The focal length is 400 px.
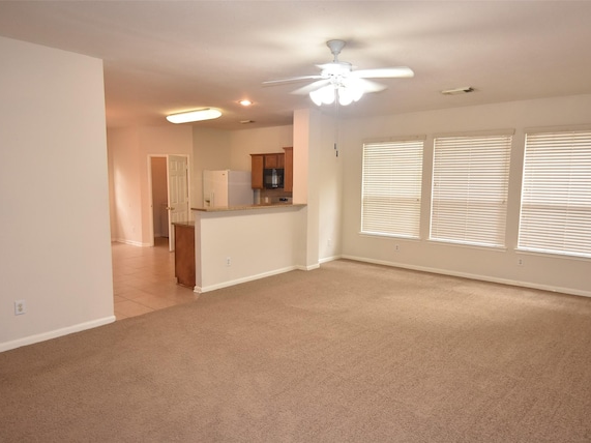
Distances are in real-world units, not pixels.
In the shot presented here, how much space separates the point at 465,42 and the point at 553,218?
3.25 meters

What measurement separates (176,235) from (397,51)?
12.4 ft

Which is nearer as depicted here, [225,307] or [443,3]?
[443,3]

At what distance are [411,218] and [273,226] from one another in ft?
7.54

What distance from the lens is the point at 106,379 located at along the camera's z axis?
9.42 ft

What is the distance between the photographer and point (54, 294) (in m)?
3.56

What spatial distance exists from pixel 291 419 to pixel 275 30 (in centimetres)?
266

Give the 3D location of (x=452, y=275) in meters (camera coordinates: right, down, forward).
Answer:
(2.41, 0.83, 6.02)

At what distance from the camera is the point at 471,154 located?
578 centimetres

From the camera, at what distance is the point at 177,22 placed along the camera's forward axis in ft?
9.14

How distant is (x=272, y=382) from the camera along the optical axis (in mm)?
2856

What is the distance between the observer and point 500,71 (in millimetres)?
3871

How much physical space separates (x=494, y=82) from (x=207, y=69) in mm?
3059

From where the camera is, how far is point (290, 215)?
6232mm

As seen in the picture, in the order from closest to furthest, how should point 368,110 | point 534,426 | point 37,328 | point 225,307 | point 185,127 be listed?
1. point 534,426
2. point 37,328
3. point 225,307
4. point 368,110
5. point 185,127

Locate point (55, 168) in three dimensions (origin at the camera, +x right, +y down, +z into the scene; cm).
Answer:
(-209, -46, 347)

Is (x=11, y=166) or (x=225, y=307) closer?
(x=11, y=166)

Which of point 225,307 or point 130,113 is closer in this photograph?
point 225,307

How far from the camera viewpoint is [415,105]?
222 inches

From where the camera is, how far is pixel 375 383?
2.85 meters

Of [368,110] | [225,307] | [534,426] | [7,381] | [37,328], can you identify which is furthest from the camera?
[368,110]

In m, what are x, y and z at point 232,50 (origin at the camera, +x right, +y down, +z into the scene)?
(-0.53, -1.45, 3.36)

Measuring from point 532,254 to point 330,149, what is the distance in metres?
3.43
